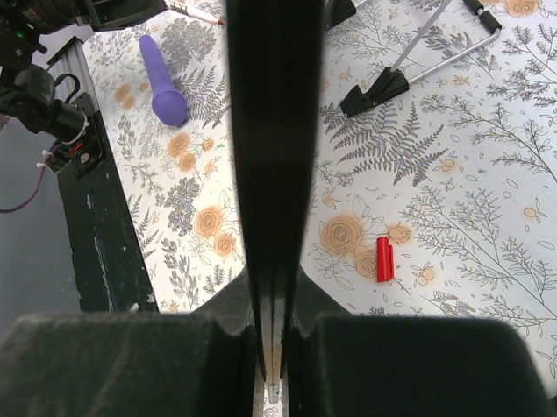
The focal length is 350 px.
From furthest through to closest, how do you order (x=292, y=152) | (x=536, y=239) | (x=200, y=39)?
1. (x=200, y=39)
2. (x=536, y=239)
3. (x=292, y=152)

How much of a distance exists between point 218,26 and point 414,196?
0.434 metres

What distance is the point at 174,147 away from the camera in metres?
0.507

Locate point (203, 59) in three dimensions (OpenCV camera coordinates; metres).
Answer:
(-0.121, -0.240, 0.551)

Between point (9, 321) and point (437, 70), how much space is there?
2.310 feet

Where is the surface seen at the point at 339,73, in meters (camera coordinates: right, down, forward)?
(0.074, -0.166, 0.423)

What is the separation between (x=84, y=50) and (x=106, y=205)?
43.9 centimetres

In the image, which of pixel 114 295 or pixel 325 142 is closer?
pixel 325 142

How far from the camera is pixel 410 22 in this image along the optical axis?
403mm

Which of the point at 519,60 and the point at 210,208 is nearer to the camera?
the point at 519,60

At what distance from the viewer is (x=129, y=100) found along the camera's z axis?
0.604 meters

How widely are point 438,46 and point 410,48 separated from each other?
0.095ft

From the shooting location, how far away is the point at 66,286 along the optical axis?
0.509 m

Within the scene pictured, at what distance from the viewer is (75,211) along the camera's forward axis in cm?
56.2

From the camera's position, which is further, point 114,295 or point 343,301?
point 114,295

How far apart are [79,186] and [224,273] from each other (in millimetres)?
353

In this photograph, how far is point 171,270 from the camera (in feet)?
1.411

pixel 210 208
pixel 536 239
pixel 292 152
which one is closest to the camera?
pixel 292 152

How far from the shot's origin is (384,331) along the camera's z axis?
1.30 inches

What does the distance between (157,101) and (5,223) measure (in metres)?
0.425

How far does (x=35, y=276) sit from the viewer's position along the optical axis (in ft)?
1.812

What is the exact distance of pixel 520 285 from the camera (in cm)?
27.1

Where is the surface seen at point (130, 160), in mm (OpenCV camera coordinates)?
(-234, -75, 543)
